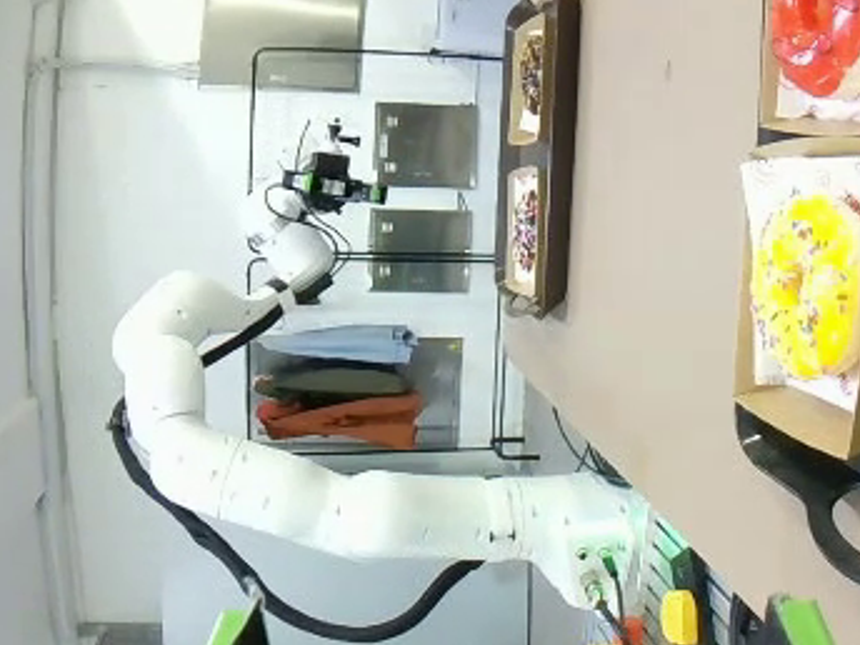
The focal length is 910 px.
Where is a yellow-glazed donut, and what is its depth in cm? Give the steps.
Pixel: (811, 256)
Edges: (811, 193), (811, 378)
Size in the image = 378 - 193 = 185 px
True size ≈ 9.2 cm
Distance from the camera = focal length · true size / size in the image = 910 · 9.2 / 185 = 45.3 cm
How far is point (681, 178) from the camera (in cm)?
68.1
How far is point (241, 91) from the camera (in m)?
4.101
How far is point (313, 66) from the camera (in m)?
4.140
